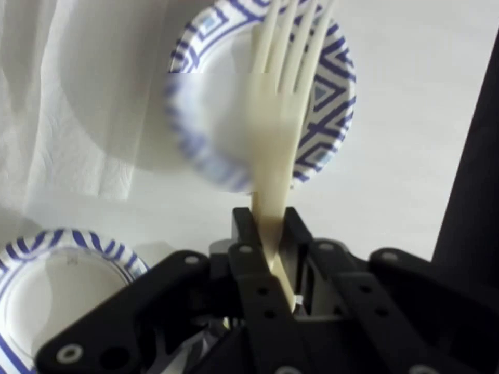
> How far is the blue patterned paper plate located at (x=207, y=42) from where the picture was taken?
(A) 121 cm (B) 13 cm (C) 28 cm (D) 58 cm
C
